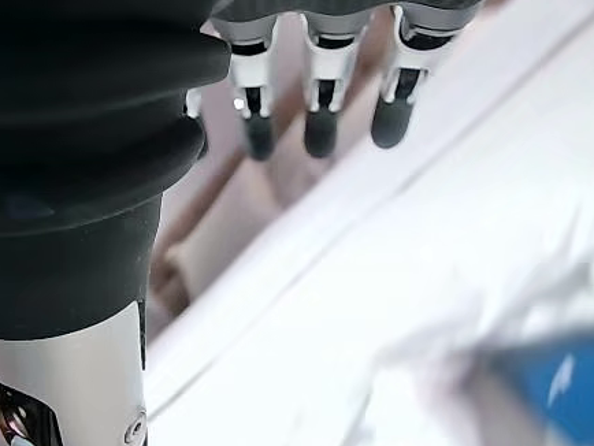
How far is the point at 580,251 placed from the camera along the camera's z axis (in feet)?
0.893

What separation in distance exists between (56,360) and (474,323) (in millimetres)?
294

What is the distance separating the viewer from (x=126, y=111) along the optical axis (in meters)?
0.054

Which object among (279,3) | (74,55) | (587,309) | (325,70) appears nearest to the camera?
(74,55)

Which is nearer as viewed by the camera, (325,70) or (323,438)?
(325,70)

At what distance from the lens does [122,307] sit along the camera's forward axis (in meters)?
0.063

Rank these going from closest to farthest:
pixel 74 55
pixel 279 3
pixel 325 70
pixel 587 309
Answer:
pixel 74 55
pixel 279 3
pixel 325 70
pixel 587 309

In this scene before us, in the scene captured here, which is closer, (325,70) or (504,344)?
(325,70)

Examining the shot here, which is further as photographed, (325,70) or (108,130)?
(325,70)

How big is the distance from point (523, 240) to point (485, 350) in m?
0.077

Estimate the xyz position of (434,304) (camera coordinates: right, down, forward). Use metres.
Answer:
(0.096, 0.058, 0.310)

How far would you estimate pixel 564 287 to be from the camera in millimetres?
275

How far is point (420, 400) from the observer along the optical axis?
28.3cm

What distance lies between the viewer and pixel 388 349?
1.068 ft

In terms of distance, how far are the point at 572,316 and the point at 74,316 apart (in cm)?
28.9

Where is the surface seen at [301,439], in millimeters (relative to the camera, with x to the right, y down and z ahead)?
(4, 175, 337)

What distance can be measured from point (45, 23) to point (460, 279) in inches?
11.79

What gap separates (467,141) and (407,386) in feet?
1.302

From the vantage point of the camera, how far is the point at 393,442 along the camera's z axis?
0.272 m

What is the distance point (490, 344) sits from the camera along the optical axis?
0.297 m

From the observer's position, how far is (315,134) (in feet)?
0.615

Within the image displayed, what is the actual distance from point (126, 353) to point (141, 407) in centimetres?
1.4

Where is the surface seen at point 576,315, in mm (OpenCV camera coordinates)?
(163, 55, 267)
